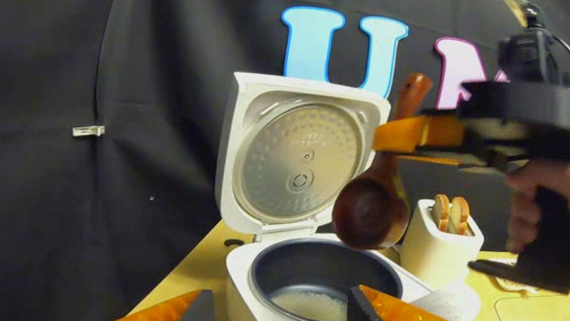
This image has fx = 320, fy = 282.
Input: How far off is the chopstick holder seen at column 444, row 247 from point column 330, row 153? Tell me briefly.
Output: Roughly 310 millimeters.
Input: Can you tell how far the chopstick holder seen at column 444, row 247 is from the camera? Tell me briefly.
Output: Roughly 503 millimeters from the viewpoint.
Input: So is point column 285, row 10 further from the camera than 400 millimeters, would you say? True or false?
Output: True.
Input: Next: point column 453, row 218 or point column 222, row 42, which is closer to the camera? Tell me briefly.
Output: Point column 453, row 218 is in front.
Input: What's the camera's distance to point column 330, row 153? Tell me briefly.
Output: Depth: 437 millimeters.
Input: Give an estimate of the distance between point column 453, row 218 and point column 44, row 281. Tell me briefly.
Output: Roughly 1014 millimeters in a straight line.
Input: Does point column 229, row 249 fall at a range of less than 1000 millimeters from the camera? True or false?
Output: True.
